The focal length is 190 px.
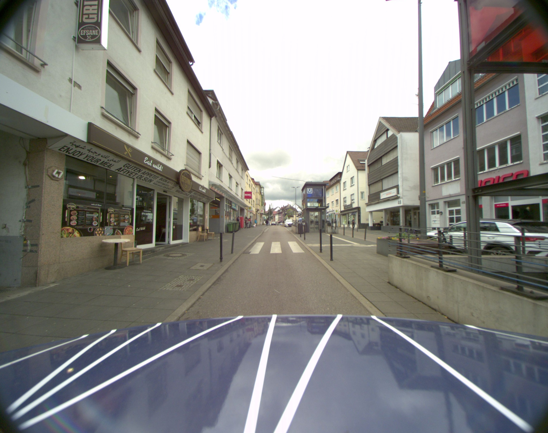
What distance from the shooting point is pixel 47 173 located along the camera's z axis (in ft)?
13.0

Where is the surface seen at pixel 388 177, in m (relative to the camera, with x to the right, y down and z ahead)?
(12.98, -4.69, 22.11)

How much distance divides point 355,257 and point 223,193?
1262 centimetres

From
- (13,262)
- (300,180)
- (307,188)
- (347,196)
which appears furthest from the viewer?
(347,196)

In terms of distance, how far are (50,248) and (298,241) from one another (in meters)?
10.9

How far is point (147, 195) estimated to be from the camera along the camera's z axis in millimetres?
9944

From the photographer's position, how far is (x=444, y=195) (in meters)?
14.4

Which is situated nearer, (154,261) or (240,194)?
(154,261)

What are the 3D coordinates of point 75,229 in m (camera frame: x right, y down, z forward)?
(-4.73, 0.25, 4.56)

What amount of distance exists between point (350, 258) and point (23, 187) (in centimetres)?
893

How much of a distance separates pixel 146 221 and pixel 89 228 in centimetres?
258

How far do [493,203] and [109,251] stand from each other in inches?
341

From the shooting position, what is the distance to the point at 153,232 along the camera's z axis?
787cm

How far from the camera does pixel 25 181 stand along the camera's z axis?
379 centimetres

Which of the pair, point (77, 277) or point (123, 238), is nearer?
point (77, 277)

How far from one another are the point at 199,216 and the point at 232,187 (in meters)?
8.62

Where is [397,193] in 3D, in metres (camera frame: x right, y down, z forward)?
(12.68, -2.64, 19.99)

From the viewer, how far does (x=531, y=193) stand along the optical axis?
242 cm

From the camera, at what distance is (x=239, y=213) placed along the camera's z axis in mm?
24993

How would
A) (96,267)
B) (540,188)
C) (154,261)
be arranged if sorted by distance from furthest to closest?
(154,261) → (96,267) → (540,188)

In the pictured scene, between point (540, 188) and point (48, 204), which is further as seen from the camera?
point (48, 204)

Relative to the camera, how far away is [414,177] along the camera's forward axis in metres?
19.1

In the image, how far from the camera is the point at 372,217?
2617cm
